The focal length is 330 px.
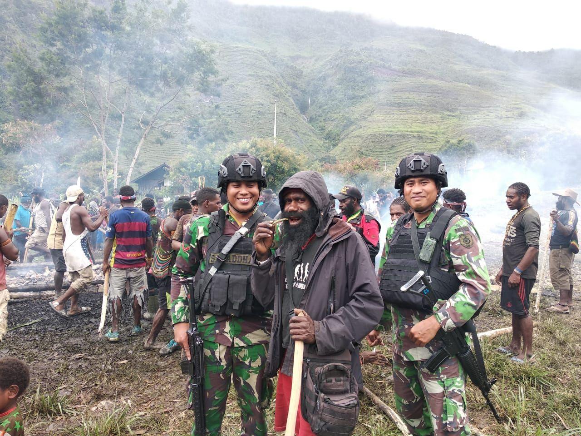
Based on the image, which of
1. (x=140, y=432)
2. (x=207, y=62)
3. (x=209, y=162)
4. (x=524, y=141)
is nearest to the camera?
(x=140, y=432)

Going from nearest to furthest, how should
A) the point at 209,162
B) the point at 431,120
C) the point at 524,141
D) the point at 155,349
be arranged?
1. the point at 155,349
2. the point at 209,162
3. the point at 524,141
4. the point at 431,120

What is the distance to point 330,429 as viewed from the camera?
5.56 feet

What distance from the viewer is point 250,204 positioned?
2.58m

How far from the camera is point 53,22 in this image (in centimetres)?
1864

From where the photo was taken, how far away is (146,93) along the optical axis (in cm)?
2377

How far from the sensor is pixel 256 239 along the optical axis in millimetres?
2049

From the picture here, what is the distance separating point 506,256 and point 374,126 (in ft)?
227

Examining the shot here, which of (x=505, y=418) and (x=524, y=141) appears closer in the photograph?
(x=505, y=418)

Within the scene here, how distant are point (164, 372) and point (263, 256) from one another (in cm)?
315

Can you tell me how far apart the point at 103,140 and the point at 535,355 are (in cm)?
2436

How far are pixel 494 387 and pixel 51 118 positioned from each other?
2877 centimetres

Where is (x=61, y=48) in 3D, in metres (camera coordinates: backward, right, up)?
(-19.52, -13.45, 9.95)

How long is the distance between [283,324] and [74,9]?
79.1 feet

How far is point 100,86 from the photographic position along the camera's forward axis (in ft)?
68.4

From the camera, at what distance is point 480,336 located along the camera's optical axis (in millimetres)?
4934

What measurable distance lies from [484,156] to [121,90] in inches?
1537

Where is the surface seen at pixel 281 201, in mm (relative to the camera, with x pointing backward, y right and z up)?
(-2107, -56, 105)

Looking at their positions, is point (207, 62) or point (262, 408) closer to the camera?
point (262, 408)

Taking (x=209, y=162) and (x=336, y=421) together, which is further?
(x=209, y=162)

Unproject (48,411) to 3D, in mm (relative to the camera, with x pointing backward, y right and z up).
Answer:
(-3393, -2477, -1976)

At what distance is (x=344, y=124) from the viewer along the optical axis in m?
79.5

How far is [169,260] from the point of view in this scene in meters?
5.12
